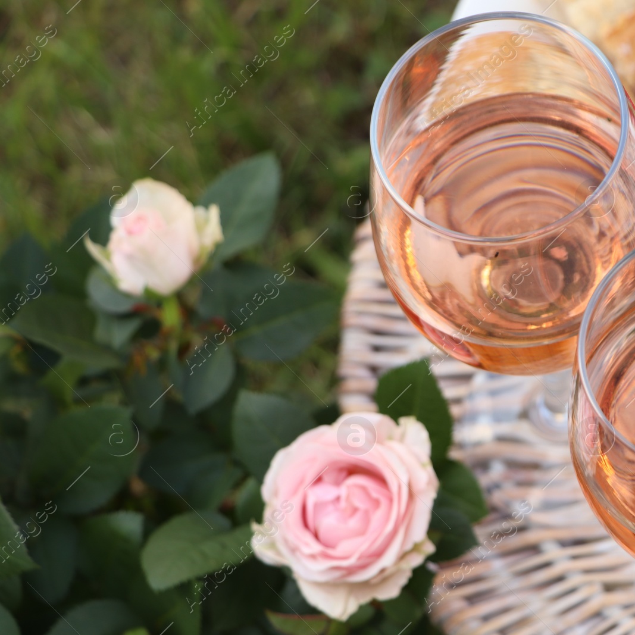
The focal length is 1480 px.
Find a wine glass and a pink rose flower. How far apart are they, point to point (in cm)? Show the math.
Wine glass: at (507, 187), depth: about 43.8 cm
Pink rose flower: at (352, 509), depth: about 42.0 cm
Difference across the image: about 10.3 cm
Depth difference = 43.8 - 42.0 = 1.8 cm
Distance = sqrt(difference across the image^2 + depth difference^2) = sqrt(10.3^2 + 1.8^2) = 10.5 cm
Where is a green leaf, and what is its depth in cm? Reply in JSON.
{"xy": [268, 310], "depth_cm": 49.5}
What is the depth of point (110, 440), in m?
0.47
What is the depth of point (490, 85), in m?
0.43
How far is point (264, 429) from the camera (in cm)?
45.9
